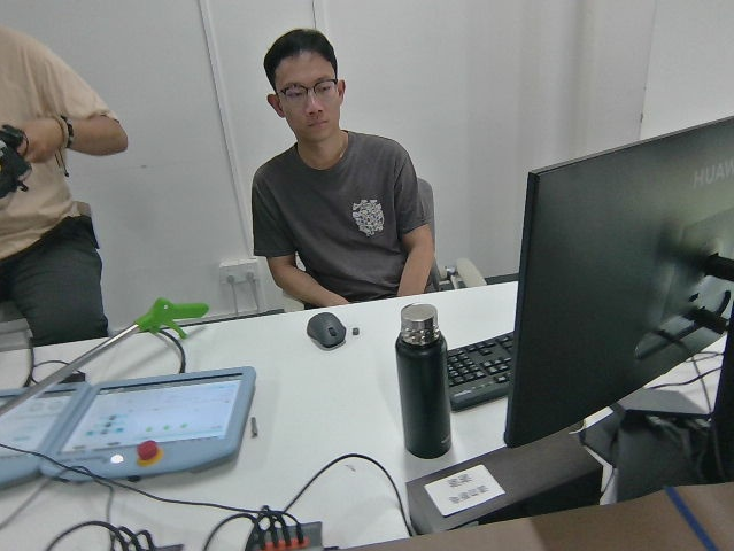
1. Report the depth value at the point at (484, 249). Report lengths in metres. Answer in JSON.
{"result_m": 2.55}
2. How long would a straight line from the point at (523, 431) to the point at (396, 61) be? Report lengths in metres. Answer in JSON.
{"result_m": 1.89}
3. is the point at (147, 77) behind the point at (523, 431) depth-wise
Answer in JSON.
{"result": true}
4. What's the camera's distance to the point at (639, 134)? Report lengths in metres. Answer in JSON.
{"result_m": 1.68}
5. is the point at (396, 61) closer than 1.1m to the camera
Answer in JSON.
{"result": false}
